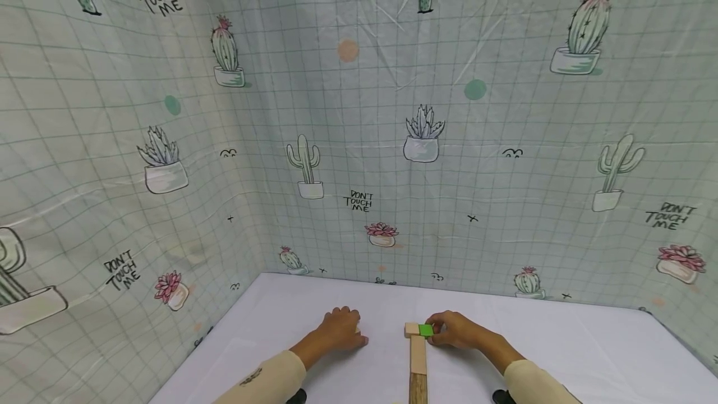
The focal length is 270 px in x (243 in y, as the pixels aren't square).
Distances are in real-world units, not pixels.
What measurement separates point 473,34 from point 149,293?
28.42 inches

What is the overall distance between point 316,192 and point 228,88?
0.300 metres

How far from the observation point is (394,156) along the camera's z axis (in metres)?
0.568

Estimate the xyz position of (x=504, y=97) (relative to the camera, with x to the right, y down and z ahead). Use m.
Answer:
(0.268, -0.211, 0.490)

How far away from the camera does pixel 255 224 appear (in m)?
0.730

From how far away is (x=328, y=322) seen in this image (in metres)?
0.553

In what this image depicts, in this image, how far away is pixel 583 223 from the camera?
22.24 inches

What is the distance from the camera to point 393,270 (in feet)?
2.407

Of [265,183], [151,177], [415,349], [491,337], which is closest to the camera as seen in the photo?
[151,177]

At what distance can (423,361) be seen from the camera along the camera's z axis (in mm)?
530

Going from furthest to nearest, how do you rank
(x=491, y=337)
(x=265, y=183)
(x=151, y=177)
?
(x=265, y=183)
(x=491, y=337)
(x=151, y=177)

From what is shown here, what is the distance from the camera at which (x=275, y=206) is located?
0.685 meters

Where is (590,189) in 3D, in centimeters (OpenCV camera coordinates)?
(45.1, -3.0, 52.5)

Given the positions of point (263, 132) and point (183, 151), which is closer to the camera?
point (183, 151)

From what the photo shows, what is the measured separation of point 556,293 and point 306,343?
1.999ft

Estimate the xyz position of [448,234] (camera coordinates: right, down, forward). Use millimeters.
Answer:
(223, 84, 655)

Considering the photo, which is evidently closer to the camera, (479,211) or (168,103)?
(168,103)

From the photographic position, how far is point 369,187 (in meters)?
0.609

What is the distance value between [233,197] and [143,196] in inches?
9.21

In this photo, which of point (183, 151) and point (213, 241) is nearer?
point (183, 151)

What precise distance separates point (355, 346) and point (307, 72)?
58.7cm

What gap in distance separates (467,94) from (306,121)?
1.026 ft

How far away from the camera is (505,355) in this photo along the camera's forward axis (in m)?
0.450
